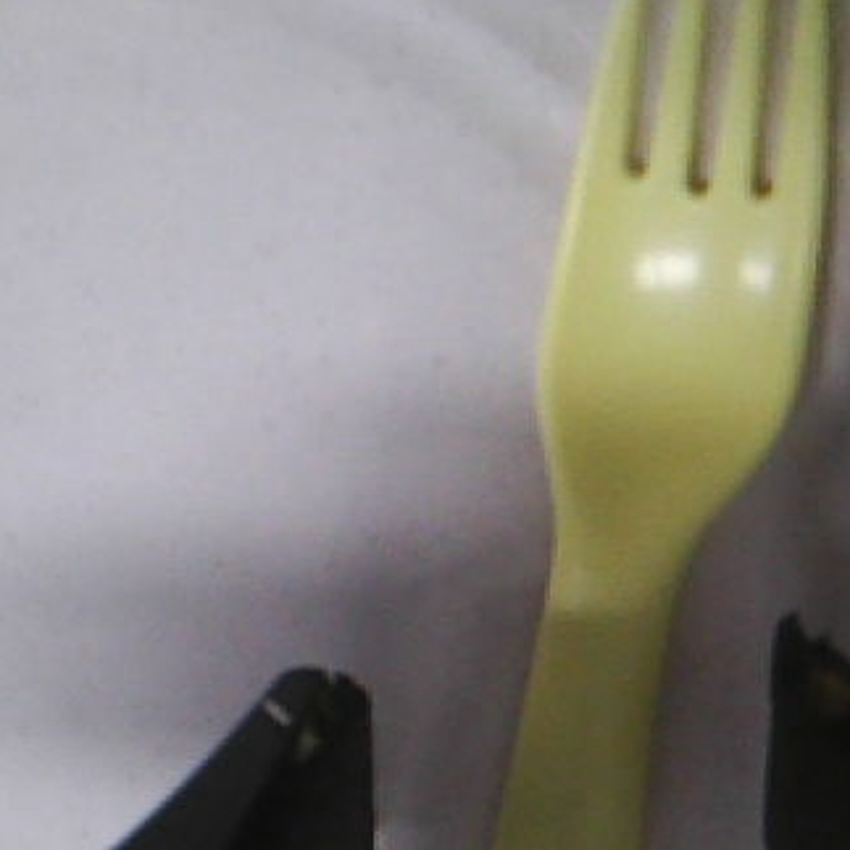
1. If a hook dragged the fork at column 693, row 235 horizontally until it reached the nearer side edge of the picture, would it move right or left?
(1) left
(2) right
(2)
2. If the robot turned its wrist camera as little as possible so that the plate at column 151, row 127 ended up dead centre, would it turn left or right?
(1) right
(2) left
(2)
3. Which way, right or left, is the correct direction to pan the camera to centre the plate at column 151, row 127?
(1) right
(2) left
(2)
